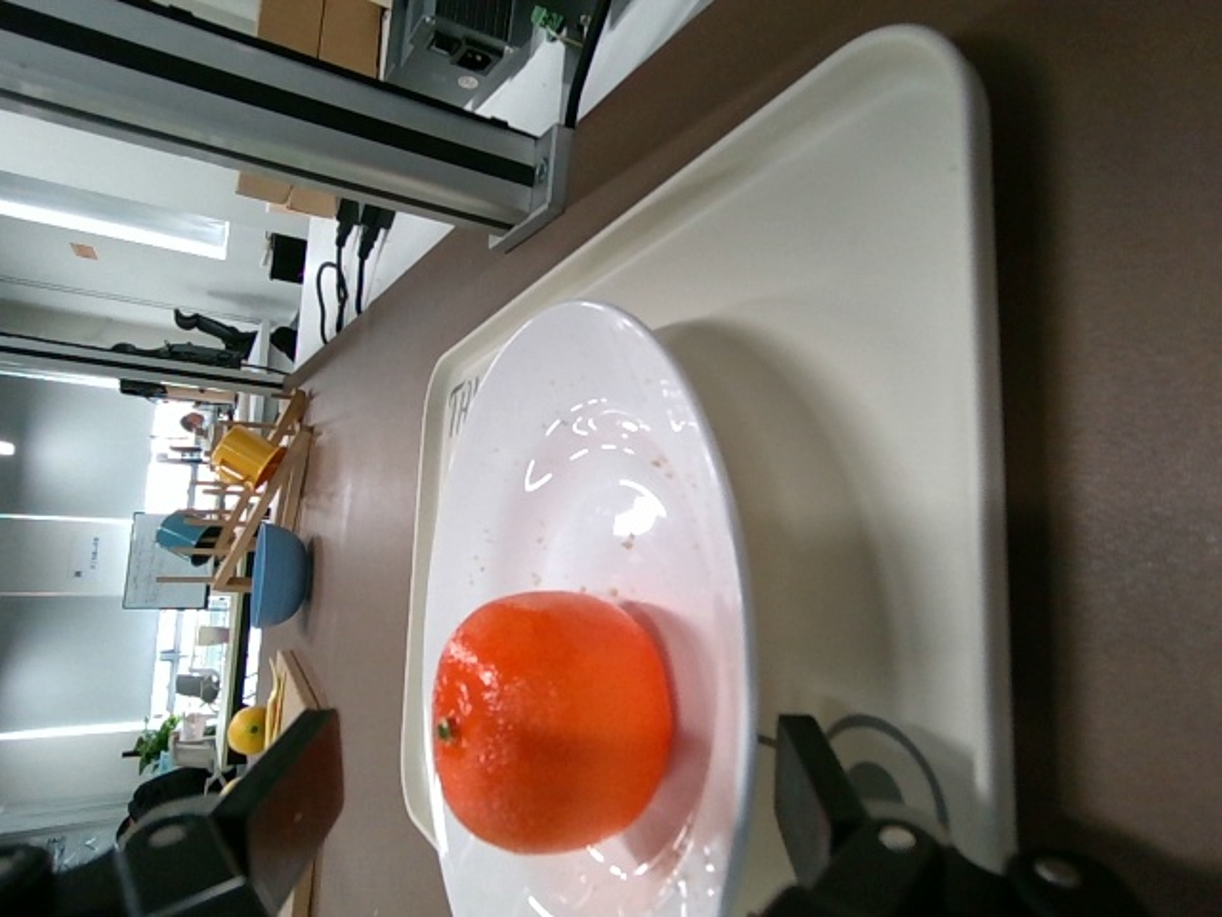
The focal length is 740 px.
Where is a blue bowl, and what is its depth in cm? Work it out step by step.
Location: (281, 558)
Edge pixels: (281, 528), (281, 621)
Apparent size = 621 - 528 = 93 px
Actual size ≈ 11.6 cm
Distance = focal length · actual size / apparent size = 740 · 11.6 / 93 = 92.3 cm
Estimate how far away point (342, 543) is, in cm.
73.2
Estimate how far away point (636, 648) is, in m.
0.201
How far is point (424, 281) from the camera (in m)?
0.554
